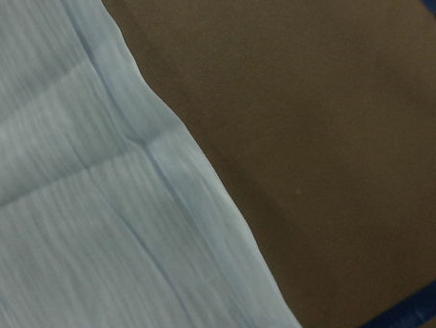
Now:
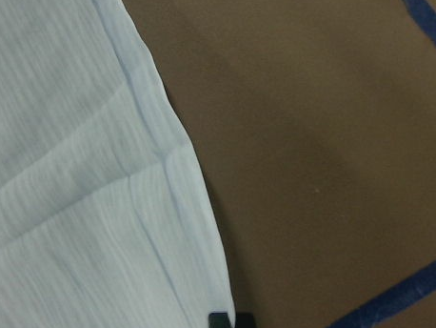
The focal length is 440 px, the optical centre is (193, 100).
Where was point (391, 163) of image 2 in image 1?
[387, 159]
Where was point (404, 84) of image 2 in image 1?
[402, 66]
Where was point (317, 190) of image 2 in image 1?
[299, 191]
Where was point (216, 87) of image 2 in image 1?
[181, 66]
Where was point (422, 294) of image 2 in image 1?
[422, 318]
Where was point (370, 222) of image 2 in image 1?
[362, 230]
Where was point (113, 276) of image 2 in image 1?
[49, 295]
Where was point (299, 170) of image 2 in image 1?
[277, 166]
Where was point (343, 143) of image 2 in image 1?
[330, 135]
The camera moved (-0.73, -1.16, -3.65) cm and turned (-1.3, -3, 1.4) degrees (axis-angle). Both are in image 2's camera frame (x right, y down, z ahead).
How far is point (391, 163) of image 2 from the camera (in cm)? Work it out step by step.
Same point in image 1: (387, 159)
Lens distortion: small
Without the rotation = (387, 159) rotated by (1.3, 3, -1.4) degrees = (416, 145)
Disparity in x = 416 - 391 = 25 px
Pixels from centre = 416 - 193 = 223 px
Depth = (focal length · move right - pixels from centre · move ahead) / disparity = (440 · (-0.73) - 223 · (-3.65)) / 25 = (-321.2 - (-813.95)) / 25 = 492.75 / 25 = 19.7 cm
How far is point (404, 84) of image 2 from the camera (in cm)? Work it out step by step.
Same point in image 1: (402, 66)
Lens distortion: small
Without the rotation = (402, 66) rotated by (1.3, 3, -1.4) degrees = (430, 49)
Disparity in y = 49 - 84 = -35 px
Pixels from centre = 49 - 100 = -51 px
Depth = (focal length · move down - pixels from centre · move ahead) / disparity = (440 · (-1.16) - (-51) · (-3.65)) / (-35) = (-510.4 - 186.15) / (-35) = -696.55 / (-35) = 19.9 cm
